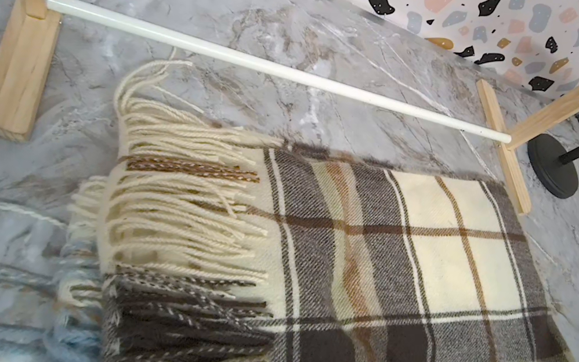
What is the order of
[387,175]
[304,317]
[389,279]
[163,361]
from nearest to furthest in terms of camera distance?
[163,361] → [304,317] → [389,279] → [387,175]

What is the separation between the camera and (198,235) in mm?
274

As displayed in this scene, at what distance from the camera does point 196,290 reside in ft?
0.843

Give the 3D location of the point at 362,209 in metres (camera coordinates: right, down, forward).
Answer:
(0.071, 0.026, 0.366)

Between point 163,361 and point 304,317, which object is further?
point 304,317

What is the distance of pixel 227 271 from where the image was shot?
277 millimetres

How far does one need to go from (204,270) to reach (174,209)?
0.043 metres

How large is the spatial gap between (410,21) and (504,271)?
390 mm

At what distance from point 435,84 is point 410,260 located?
30.0 cm

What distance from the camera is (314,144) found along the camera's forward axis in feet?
1.340

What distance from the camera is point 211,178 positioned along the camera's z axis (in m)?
0.305

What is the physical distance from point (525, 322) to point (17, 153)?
48.1cm

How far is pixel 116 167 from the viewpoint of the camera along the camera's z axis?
288 mm

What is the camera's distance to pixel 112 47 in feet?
1.174

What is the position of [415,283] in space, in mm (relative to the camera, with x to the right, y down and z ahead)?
(119, 91, 355)

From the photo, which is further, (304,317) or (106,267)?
(304,317)

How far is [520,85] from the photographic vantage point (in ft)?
2.316

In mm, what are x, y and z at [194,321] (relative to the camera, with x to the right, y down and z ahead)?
(-56, 81, 253)

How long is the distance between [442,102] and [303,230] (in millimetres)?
340

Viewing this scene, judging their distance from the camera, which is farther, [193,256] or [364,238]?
[364,238]

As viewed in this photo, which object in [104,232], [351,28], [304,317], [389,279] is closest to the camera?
[104,232]

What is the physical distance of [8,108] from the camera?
294mm
